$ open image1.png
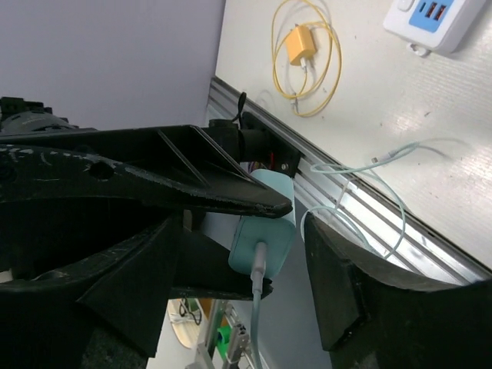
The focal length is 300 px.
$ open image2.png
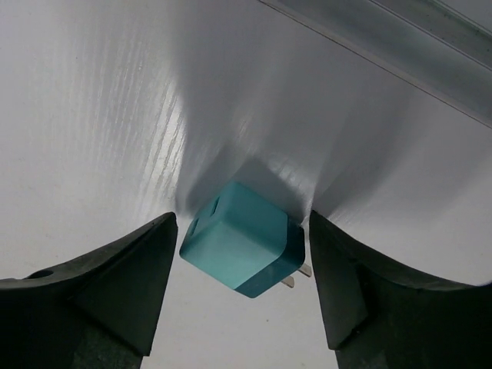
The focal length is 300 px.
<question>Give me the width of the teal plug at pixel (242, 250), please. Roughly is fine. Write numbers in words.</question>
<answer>Five centimetres.</answer>
